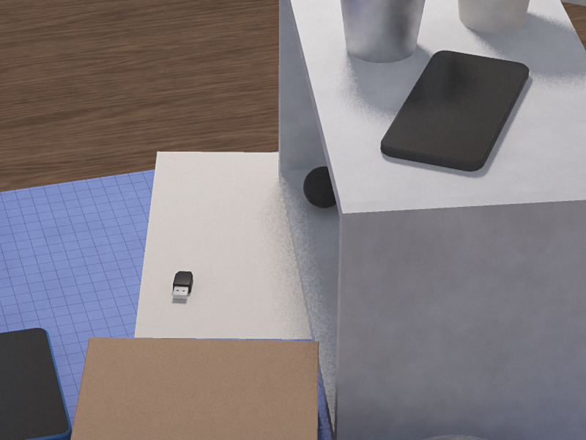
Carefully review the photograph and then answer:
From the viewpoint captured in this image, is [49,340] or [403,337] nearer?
[403,337]

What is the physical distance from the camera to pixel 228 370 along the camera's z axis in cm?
139.5

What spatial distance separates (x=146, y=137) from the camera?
136.59 inches

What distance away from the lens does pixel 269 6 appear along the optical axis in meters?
3.92

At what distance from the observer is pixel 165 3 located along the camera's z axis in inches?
154.61

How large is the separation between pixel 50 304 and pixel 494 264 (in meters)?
0.43

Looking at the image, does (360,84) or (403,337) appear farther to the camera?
(360,84)

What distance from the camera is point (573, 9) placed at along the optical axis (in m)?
3.92

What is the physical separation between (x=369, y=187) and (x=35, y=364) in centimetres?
34.4

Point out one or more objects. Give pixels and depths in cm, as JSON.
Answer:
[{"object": "USB stick", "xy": [182, 284], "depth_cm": 158.3}, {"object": "ball", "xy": [319, 188], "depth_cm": 165.1}]

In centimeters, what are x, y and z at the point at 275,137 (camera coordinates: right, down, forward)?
(-3.3, -15.3, 347.3)

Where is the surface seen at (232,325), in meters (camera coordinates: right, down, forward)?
(-0.050, 0.088, 1.549)

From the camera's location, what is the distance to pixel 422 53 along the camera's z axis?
1477mm

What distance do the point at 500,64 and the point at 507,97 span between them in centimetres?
5.3

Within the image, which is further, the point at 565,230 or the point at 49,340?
the point at 49,340

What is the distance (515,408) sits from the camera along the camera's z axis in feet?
4.58

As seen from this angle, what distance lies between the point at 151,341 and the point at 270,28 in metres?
2.46

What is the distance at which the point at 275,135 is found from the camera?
136.99 inches
